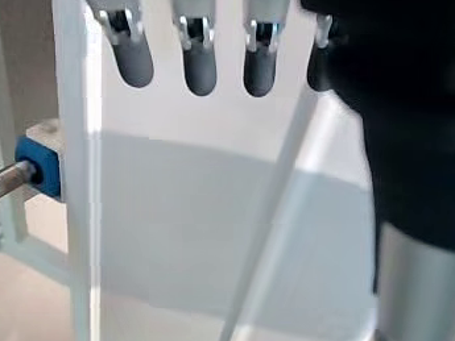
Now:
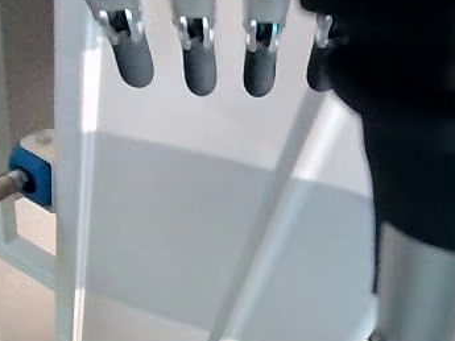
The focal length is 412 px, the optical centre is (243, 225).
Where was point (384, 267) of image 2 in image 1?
on the gripper
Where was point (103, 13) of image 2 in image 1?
on the gripper
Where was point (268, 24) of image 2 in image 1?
on the gripper
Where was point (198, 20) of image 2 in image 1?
on the gripper
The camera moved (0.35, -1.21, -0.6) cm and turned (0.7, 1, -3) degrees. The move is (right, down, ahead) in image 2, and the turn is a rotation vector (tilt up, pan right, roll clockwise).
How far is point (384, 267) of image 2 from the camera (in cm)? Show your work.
Match in image 1: it moves with the camera, so can't triangulate
Depth ≈ 7.6 cm
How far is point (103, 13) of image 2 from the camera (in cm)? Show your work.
Match in image 1: it moves with the camera, so can't triangulate
Depth ≈ 12.9 cm
